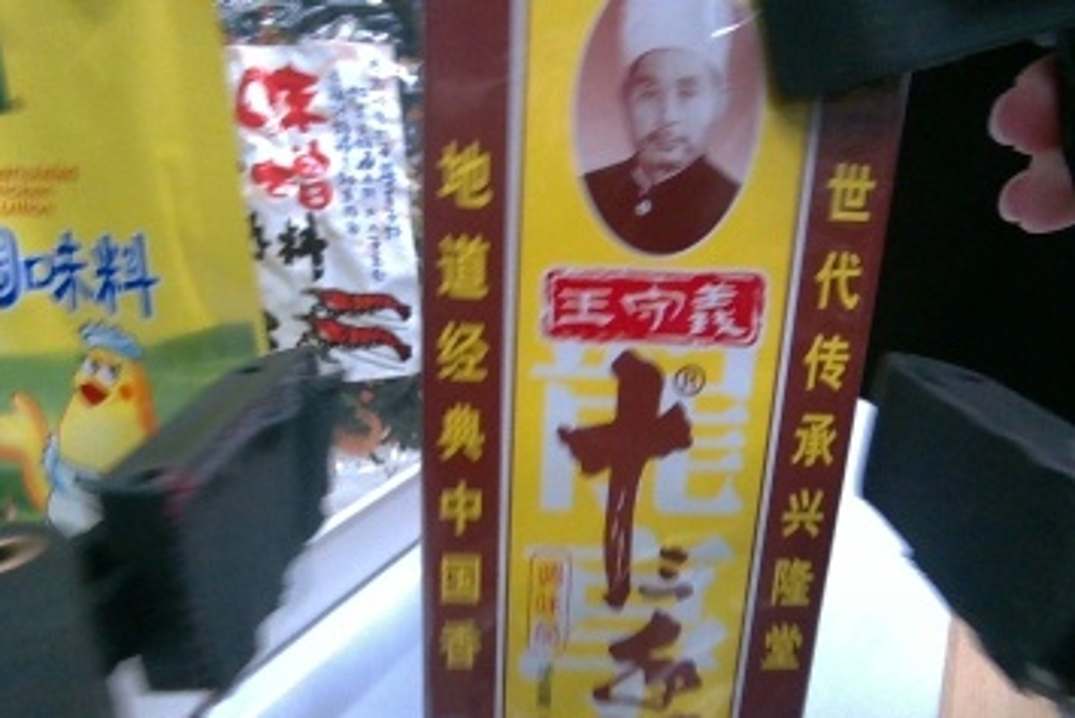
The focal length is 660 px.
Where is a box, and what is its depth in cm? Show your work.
Location: (646, 328)
Endpoints: (425, 362), (861, 362)
Size in the image = 861 - 425 = 436 px
Physical size ~ 5.8 cm
Depth = focal length * physical size / size in the image = 660 * 5.8 / 436 = 8.8 cm
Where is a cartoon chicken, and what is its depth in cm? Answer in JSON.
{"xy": [65, 458], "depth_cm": 17.3}
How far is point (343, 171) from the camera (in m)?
0.231
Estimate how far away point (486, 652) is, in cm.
8.8
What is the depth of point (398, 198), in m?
0.238
